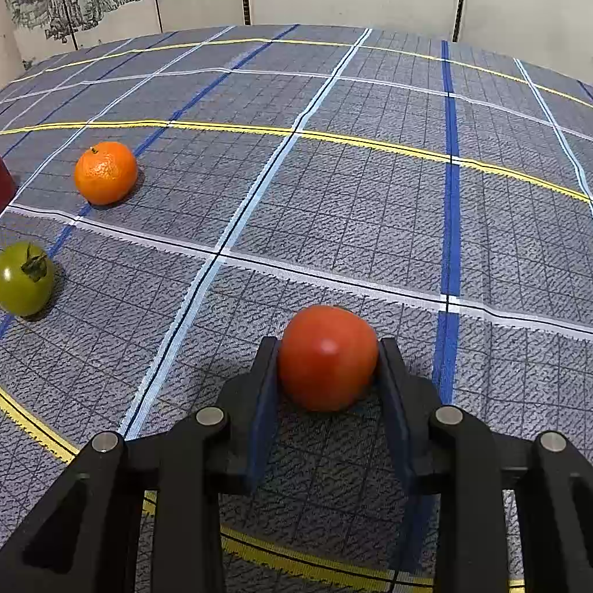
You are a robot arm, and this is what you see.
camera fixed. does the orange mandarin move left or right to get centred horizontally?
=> Right
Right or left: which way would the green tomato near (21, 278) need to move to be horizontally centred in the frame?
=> Right
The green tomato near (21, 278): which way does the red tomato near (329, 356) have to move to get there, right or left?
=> Left
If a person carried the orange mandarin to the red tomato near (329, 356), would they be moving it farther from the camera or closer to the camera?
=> Closer
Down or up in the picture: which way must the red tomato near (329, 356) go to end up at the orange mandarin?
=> Up
